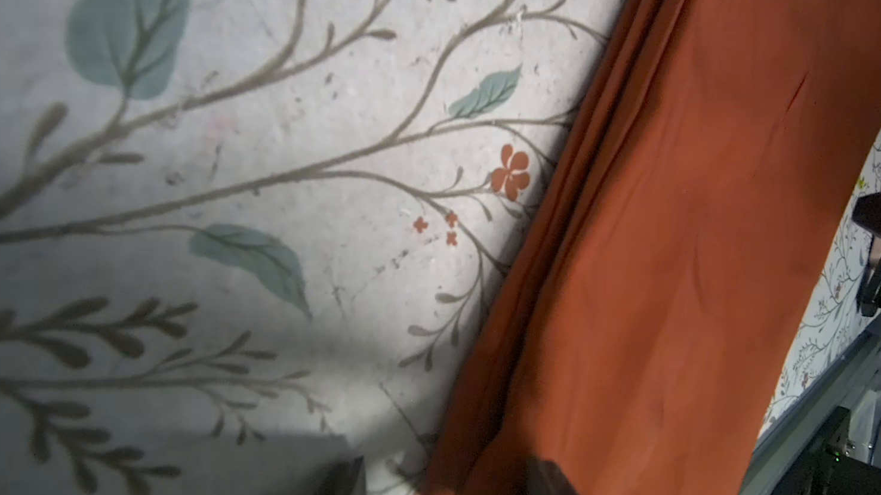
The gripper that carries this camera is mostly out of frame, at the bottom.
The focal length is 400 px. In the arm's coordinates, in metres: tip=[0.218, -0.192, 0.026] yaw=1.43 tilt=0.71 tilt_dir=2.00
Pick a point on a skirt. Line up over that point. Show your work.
Skirt: at (462, 493)
Spot straight below the gripper: (406, 452)
Error right in the image ≈ 0.013 m
Error up in the image ≈ -0.012 m
Image right, in the arm's axes = (cos(yaw), sin(yaw)) = (cos(1.43), sin(1.43)) = (0.140, 0.990)
Image up, in the arm's axes = (-sin(yaw), cos(yaw)) = (-0.990, 0.140)
Move = error right · image right + error up · image up = 0.013 · (0.140, 0.990) + (-0.012) · (-0.990, 0.140) = (0.014, 0.011) m
Target = tip + move = (0.218, -0.192) + (0.014, 0.011) = (0.232, -0.181) m
Distance to move = √(0.014² + 0.011²) = 0.018 m
Lined up already (within 0.02 m)? 0.018 < 0.02, so yes
